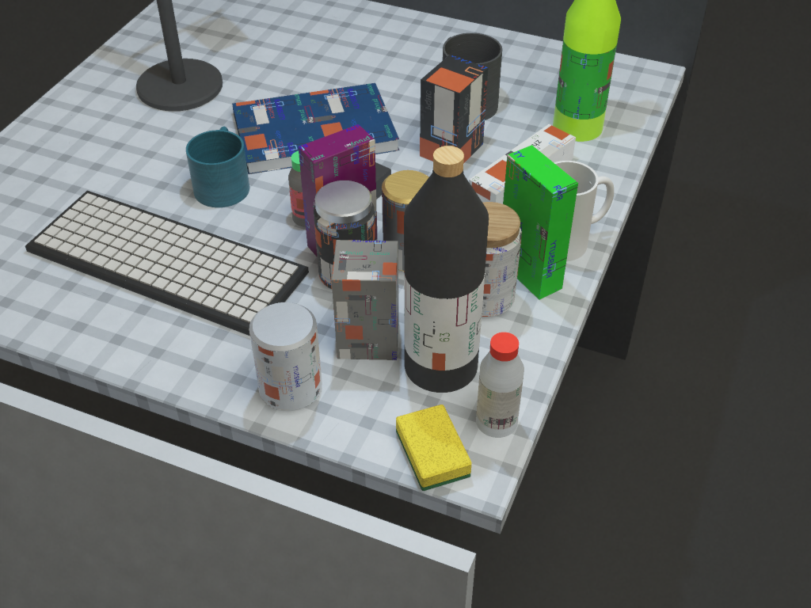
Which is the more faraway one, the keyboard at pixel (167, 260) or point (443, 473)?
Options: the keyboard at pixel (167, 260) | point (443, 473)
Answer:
the keyboard at pixel (167, 260)
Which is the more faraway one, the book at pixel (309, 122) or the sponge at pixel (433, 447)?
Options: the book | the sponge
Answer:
the book
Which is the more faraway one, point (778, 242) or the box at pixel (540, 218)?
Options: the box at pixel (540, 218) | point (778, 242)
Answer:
point (778, 242)
